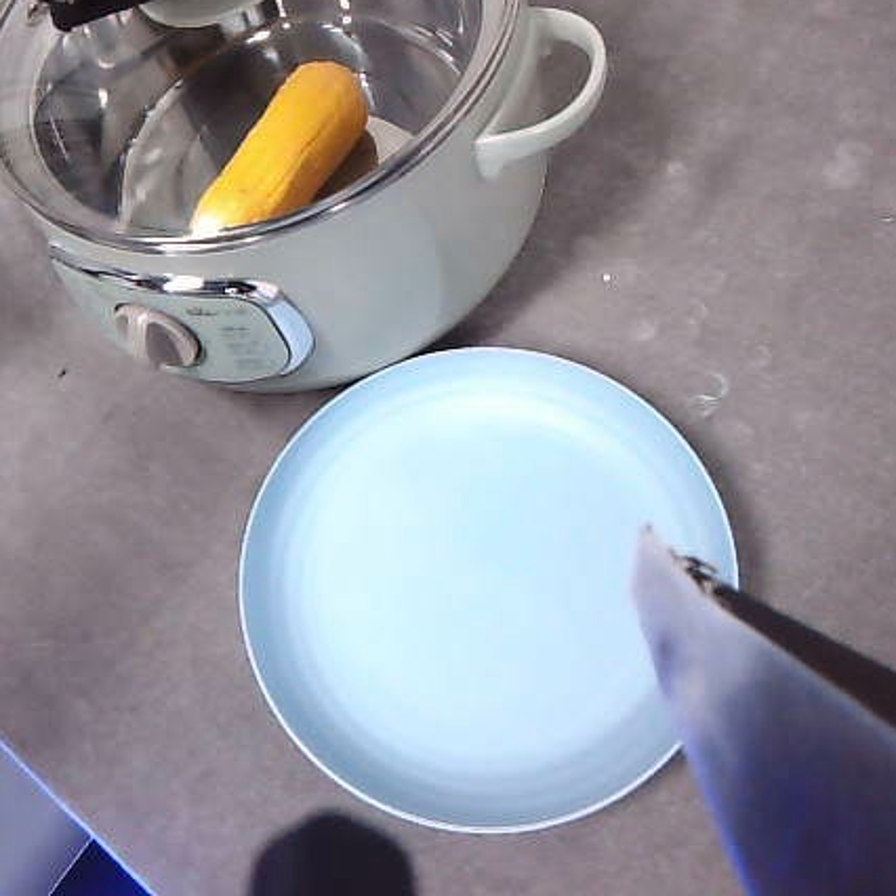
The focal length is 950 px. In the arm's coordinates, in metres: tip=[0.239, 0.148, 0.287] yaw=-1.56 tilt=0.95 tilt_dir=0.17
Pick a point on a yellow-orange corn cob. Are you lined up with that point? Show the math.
Yellow-orange corn cob: at (282, 146)
Going straight down, the gripper lands at: (465, 832)
Gap right in the image ≈ -0.055 m
Gap up in the image ≈ 0.278 m
Image right, in the arm's axes = (cos(yaw), sin(yaw)) = (cos(-1.56), sin(-1.56)) = (0.011, -1.000)
Image up, in the arm's axes = (-sin(yaw), cos(yaw)) = (1.000, 0.011)
Move = gap right * image right + gap up * image up = -0.055 * (0.011, -1.000) + 0.278 * (1.000, 0.011) = (0.277, 0.058) m
New position = tip + move = (0.239, 0.148) + (0.277, 0.058) = (0.516, 0.206) m
Length of the move = sqrt(0.277^2 + 0.058^2) = 0.283 m
Lined up (within 0.02 m)? 0.283 >= 0.02, so no
